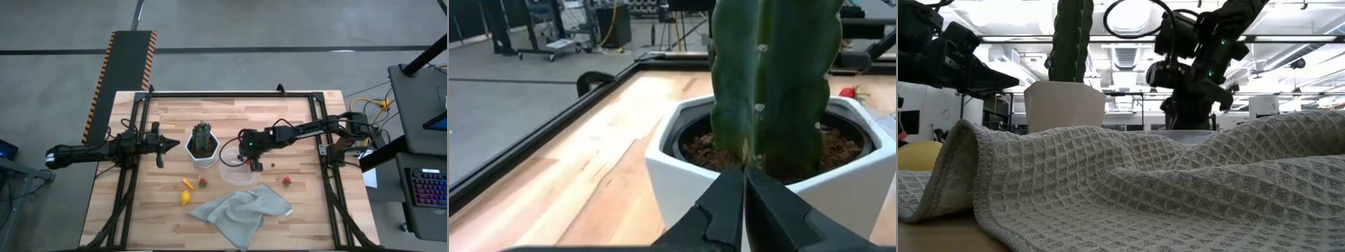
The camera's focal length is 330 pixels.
> Which is farther out, the point at 599,26 or the pot at 690,169?
point at 599,26
> Compare the depth of the point at 567,46 and the point at 866,60. Which is farther?
point at 567,46
> Is the point at 691,169 nearer than 10 inches to the camera or not?
yes
> What's the range from the camera to the point at 773,104 (inches)? Roughly is fine. Just the number.
6
> Along the viewing direction, how far away is the point at 723,6 (inches)? Roughly is fine. Just the number.
7
> Could you estimate how far the point at 806,161 is from the camera (inches)? Roughly is fine. Just the number.
7
> Say how far the pot at 690,169 is from the point at 599,26. I need it in inches. Roughly is fine. Just the number.
165
> The point at 773,104 and the point at 691,169: distance (inches)? Roughly is fine. Just the number.
2
